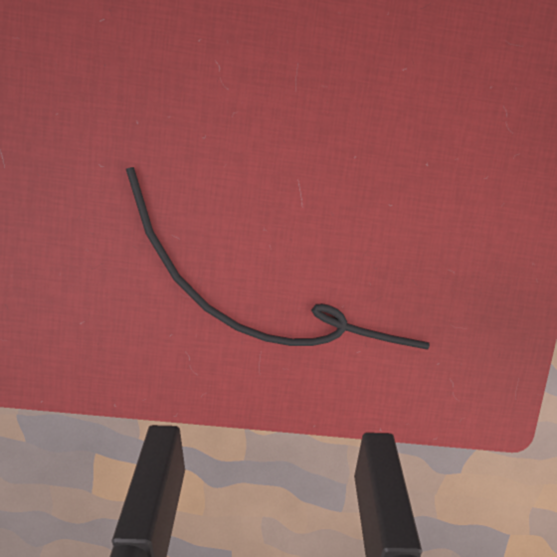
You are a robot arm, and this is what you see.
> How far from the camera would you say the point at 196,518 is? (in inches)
Roughly 14 in
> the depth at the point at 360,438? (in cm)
Roughly 35 cm
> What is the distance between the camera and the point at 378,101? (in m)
Roughly 0.31 m
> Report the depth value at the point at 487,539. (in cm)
Roughly 37 cm
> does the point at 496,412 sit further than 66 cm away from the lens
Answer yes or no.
No
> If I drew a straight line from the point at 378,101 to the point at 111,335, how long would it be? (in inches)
Roughly 10 in
